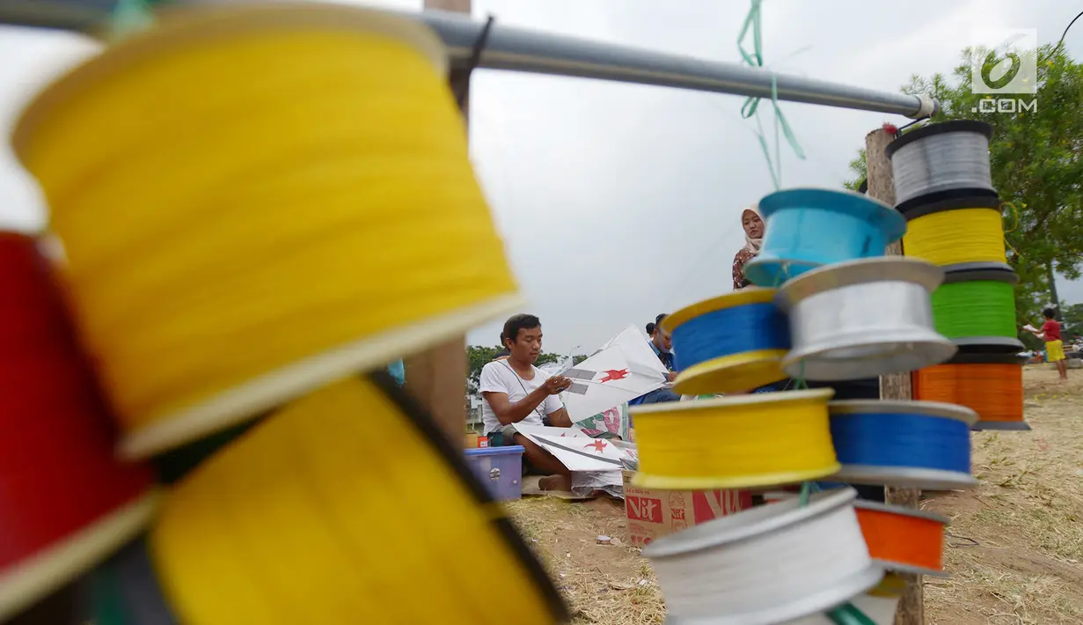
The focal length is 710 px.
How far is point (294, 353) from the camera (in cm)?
26.8
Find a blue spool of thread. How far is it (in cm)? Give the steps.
Location: (820, 231)
Endpoints: (745, 266), (901, 215)
Span in the image = √((901 - 745)² + (266 - 215)²) = 164 px
Real span ≈ 12.2 cm
Depth = focal length · real span / span in the image = 710 · 12.2 / 164 = 52.8 cm
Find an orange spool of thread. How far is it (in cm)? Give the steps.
Location: (978, 388)
Endpoints: (913, 372), (1021, 399)
Span in the image = √((1021 - 913)² + (399 - 372)²) = 111 px
Real span ≈ 12.3 cm
Depth = focal length · real span / span in the image = 710 · 12.3 / 111 = 78.7 cm
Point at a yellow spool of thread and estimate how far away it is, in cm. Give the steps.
Location: (735, 441)
Endpoints: (639, 450), (830, 432)
Span in the image = √((830 - 639)² + (450 - 432)²) = 192 px
Real span ≈ 13.1 cm
Depth = focal length · real span / span in the image = 710 · 13.1 / 192 = 48.4 cm
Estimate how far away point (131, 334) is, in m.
0.275
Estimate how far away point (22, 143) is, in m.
0.289
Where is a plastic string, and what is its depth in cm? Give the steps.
Location: (760, 562)
Endpoints: (659, 581), (864, 544)
Span in the image = √((864 - 659)² + (581 - 544)²) = 208 px
Real span ≈ 13.2 cm
Depth = focal length · real span / span in the image = 710 · 13.2 / 208 = 45.1 cm
